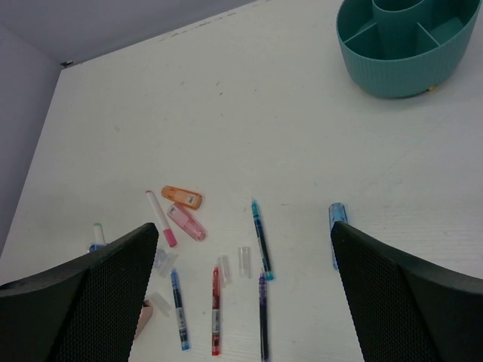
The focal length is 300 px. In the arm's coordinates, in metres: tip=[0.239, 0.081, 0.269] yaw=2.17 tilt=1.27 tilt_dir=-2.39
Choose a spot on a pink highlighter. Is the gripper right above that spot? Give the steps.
Pink highlighter: pixel (183, 219)
Where the gripper would land: (341, 266)
Offset right in the image ≈ -0.236 m
Offset up in the image ≈ 0.083 m
Image right, in the arm's axes = (cos(yaw), sin(yaw)) = (cos(2.17), sin(2.17)) = (-0.564, 0.826)
Image up, in the arm's axes = (-sin(yaw), cos(yaw)) = (-0.826, -0.564)
Move = offset right × image right + offset up × image up = -0.236 × (-0.564, 0.826) + 0.083 × (-0.826, -0.564) = (0.065, -0.242) m
Target = tip + move = (0.239, 0.081) + (0.065, -0.242) = (0.304, -0.161) m
Distance to move = √(0.065² + (-0.242)²) = 0.251 m
Lined up (within 0.02 m)? 0.251 ≥ 0.02, so no
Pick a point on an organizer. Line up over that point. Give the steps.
Organizer: pixel (403, 47)
Where the gripper would land: (341, 266)
Offset right in the image ≈ 0.112 m
Offset up in the image ≈ 0.251 m
Image right, in the arm's axes = (cos(yaw), sin(yaw)) = (cos(2.17), sin(2.17)) = (-0.564, 0.826)
Image up, in the arm's axes = (-sin(yaw), cos(yaw)) = (-0.826, -0.564)
Move = offset right × image right + offset up × image up = 0.112 × (-0.564, 0.826) + 0.251 × (-0.826, -0.564) = (-0.270, -0.049) m
Target = tip + move = (0.239, 0.081) + (-0.270, -0.049) = (-0.031, 0.032) m
Distance to move = √((-0.270)² + (-0.049)²) = 0.274 m
Lined up to begin with (within 0.02 m)? 0.274 ≥ 0.02, so no
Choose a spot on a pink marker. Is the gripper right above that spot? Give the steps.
Pink marker: pixel (163, 222)
Where the gripper would land: (341, 266)
Offset right in the image ≈ -0.283 m
Offset up in the image ≈ 0.082 m
Image right, in the arm's axes = (cos(yaw), sin(yaw)) = (cos(2.17), sin(2.17)) = (-0.564, 0.826)
Image up, in the arm's axes = (-sin(yaw), cos(yaw)) = (-0.826, -0.564)
Move = offset right × image right + offset up × image up = -0.283 × (-0.564, 0.826) + 0.082 × (-0.826, -0.564) = (0.092, -0.280) m
Target = tip + move = (0.239, 0.081) + (0.092, -0.280) = (0.331, -0.199) m
Distance to move = √(0.092² + (-0.280)²) = 0.295 m
Lined up (within 0.02 m)? 0.295 ≥ 0.02, so no
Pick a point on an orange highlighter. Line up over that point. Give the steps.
Orange highlighter: pixel (190, 199)
Where the gripper would land: (341, 266)
Offset right in the image ≈ -0.225 m
Offset up in the image ≈ 0.114 m
Image right, in the arm's axes = (cos(yaw), sin(yaw)) = (cos(2.17), sin(2.17)) = (-0.564, 0.826)
Image up, in the arm's axes = (-sin(yaw), cos(yaw)) = (-0.826, -0.564)
Move = offset right × image right + offset up × image up = -0.225 × (-0.564, 0.826) + 0.114 × (-0.826, -0.564) = (0.033, -0.250) m
Target = tip + move = (0.239, 0.081) + (0.033, -0.250) = (0.272, -0.169) m
Distance to move = √(0.033² + (-0.250)²) = 0.252 m
Lined up to begin with (within 0.02 m)? 0.252 ≥ 0.02, so no
